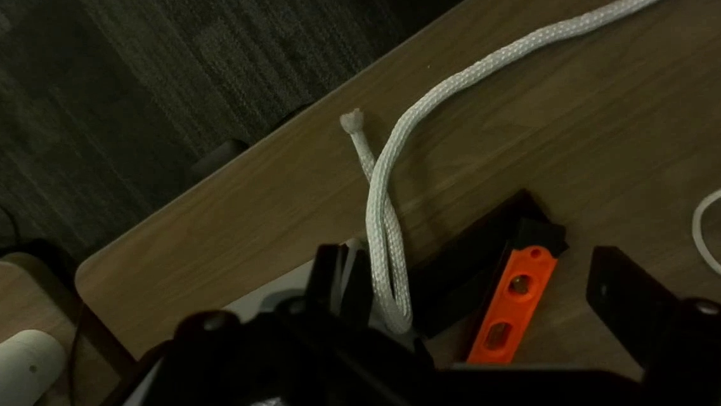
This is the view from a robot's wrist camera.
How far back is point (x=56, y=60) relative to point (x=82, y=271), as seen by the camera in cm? 63.1
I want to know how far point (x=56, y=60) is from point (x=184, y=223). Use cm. 91.7
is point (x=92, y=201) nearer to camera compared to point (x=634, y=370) no
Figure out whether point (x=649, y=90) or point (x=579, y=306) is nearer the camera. point (x=649, y=90)
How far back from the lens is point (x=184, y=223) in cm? 44.5
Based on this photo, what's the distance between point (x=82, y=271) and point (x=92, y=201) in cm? 81.9
